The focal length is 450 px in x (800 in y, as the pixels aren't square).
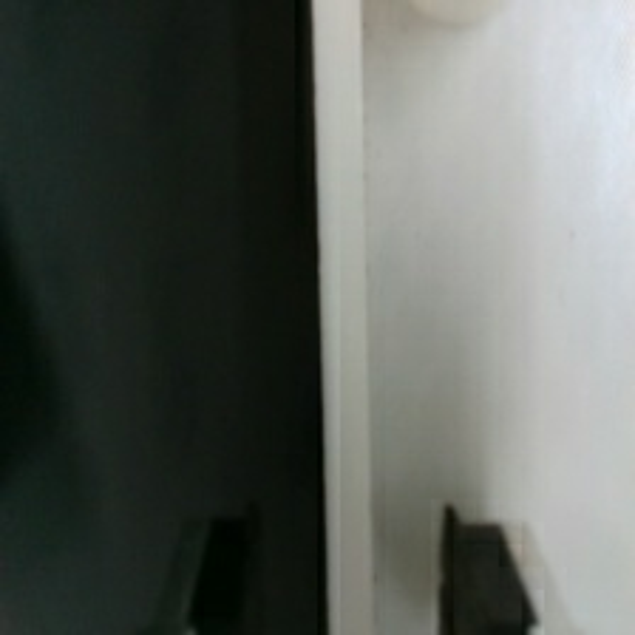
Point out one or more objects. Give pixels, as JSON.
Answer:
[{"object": "round feature", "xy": [449, 12]}]

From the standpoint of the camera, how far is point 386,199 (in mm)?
91

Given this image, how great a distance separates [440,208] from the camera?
0.294ft

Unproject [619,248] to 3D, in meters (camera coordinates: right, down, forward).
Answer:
(0.057, -0.007, 0.086)

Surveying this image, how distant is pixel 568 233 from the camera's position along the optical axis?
0.285 ft

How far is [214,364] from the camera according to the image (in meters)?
0.10

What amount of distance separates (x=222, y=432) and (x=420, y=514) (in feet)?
0.14

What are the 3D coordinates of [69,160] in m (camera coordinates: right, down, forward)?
(-0.055, -0.019, 0.098)

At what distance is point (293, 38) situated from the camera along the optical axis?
0.302 feet

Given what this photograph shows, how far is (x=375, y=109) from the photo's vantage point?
0.09 m

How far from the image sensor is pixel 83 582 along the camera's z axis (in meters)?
0.10

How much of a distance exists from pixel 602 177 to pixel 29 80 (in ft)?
0.39

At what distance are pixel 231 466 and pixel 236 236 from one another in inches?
1.10

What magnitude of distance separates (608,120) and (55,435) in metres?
0.12

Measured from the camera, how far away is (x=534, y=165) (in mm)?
87
